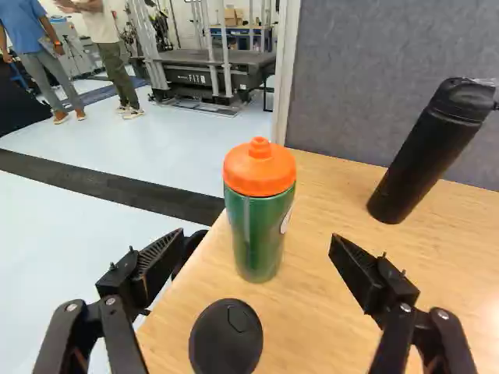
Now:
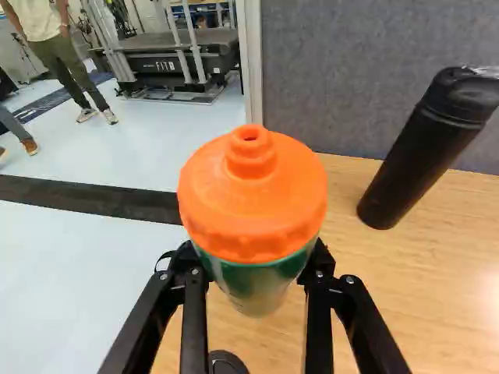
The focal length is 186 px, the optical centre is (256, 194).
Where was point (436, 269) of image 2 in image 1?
[439, 261]
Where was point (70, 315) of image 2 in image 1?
[76, 292]
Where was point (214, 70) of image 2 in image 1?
[241, 86]
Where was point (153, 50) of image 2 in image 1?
[189, 63]
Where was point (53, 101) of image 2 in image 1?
[88, 99]
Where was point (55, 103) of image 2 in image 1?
[90, 101]
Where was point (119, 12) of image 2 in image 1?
[161, 28]
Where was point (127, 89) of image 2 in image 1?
[159, 95]
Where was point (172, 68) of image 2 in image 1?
[203, 81]
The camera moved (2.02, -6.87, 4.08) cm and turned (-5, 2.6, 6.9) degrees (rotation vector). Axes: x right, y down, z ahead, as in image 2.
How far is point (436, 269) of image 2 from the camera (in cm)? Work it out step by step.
In image 1: (439, 261)
Lens distortion: small
Without the rotation = (439, 261) rotated by (5, -2.6, -6.9) degrees = (425, 221)
Disparity in y = 221 - 269 = -48 px
Pixels from centre = 221 - 194 = 27 px
Depth = (focal length · move down - pixels from centre · move ahead) / disparity = (186 · (-6.87) - 27 · 4.08) / (-48) = (-1277.82 - 110.16) / (-48) = -1387.98 / (-48) = 28.9 cm
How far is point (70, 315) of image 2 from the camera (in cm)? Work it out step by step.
In image 1: (76, 292)
Lens distortion: too large to triangulate
Depth ≈ 85.0 cm
